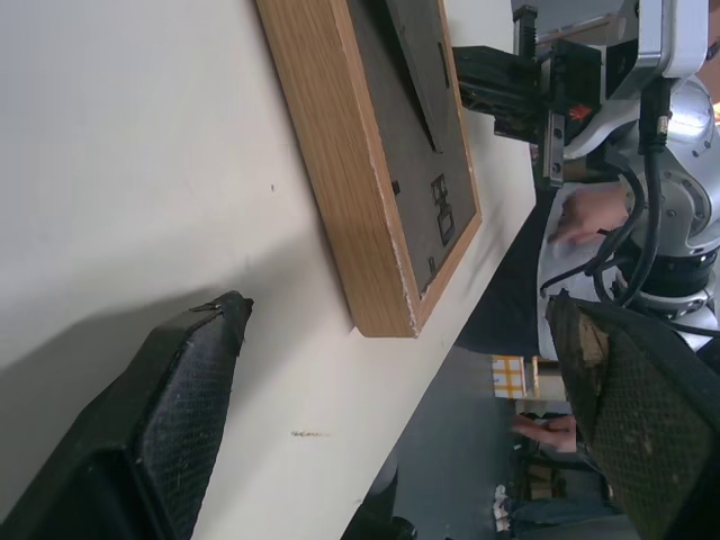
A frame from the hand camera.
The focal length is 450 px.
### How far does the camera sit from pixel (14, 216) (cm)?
Roughly 7.1 centimetres

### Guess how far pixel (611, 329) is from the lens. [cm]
Roughly 7.7 centimetres

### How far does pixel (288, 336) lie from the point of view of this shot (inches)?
Roughly 5.1 inches

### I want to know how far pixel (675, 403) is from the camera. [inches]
Roughly 2.4 inches

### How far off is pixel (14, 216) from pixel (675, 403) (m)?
Roughly 0.104 metres

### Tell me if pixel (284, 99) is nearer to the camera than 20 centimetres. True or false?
True

